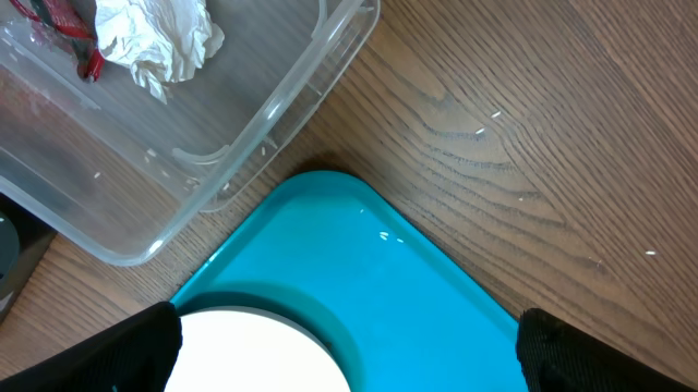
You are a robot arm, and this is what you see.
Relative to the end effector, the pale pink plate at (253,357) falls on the left.
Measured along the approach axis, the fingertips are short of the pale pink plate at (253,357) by 0.123 m.
